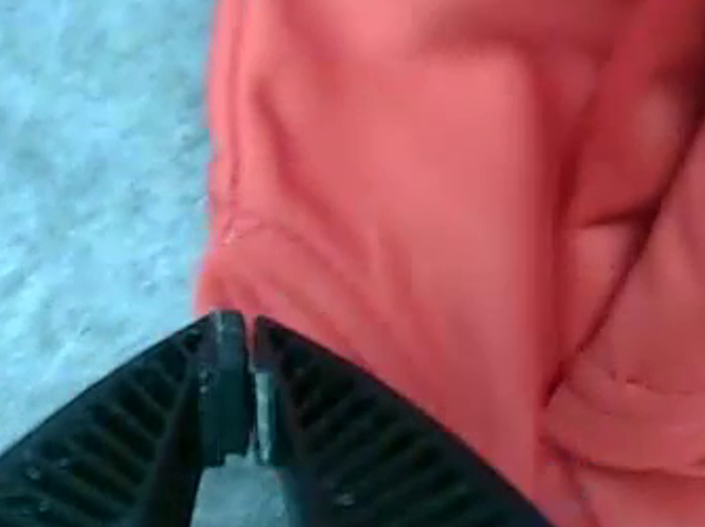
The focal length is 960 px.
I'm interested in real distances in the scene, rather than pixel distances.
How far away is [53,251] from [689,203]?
9.5 centimetres

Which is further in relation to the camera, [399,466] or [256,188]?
[256,188]

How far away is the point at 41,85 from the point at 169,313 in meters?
0.042

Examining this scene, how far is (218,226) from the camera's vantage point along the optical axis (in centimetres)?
15.0

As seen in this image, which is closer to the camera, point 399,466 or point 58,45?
point 399,466

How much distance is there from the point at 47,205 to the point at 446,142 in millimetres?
63

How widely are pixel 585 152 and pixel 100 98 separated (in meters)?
0.074

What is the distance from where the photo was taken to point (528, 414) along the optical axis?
152mm

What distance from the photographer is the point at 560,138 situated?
0.474 feet

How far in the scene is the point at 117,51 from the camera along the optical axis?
143 millimetres

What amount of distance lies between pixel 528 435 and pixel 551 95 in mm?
52

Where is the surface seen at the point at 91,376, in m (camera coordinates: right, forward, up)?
(-0.043, 0.158, -0.019)

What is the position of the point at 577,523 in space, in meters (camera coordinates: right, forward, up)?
(0.035, 0.158, -0.040)

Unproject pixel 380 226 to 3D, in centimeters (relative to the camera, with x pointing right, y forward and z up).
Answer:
(0.4, 14.6, 0.6)

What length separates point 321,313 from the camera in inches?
5.87

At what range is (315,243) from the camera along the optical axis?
0.147 metres

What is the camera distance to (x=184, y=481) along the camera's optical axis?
11.3 cm

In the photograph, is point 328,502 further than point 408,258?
No

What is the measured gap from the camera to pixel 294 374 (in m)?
0.121

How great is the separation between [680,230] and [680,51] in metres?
0.026

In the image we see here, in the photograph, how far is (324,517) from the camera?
9.6 cm
